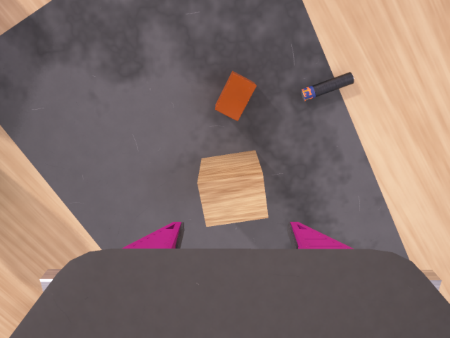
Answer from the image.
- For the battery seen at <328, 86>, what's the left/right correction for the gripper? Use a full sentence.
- To line the gripper up with the battery seen at <328, 86>, it needs to move 0.082m to the right.
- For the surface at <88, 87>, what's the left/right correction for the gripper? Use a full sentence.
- To line the gripper up with the surface at <88, 87>, it needs to move 0.128m to the left.
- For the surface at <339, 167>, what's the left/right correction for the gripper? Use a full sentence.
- To line the gripper up with the surface at <339, 167>, it needs to move 0.105m to the right.
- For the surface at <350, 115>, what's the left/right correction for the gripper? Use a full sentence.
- To line the gripper up with the surface at <350, 115>, it needs to move 0.109m to the right.
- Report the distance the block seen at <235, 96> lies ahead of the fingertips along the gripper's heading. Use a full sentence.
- Looking down the gripper's axis, the fingertips are behind the block seen at <235, 96> by 0.135m.
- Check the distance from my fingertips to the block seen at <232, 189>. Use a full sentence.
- The block seen at <232, 189> is located 0.107m from the end effector's fingertips.
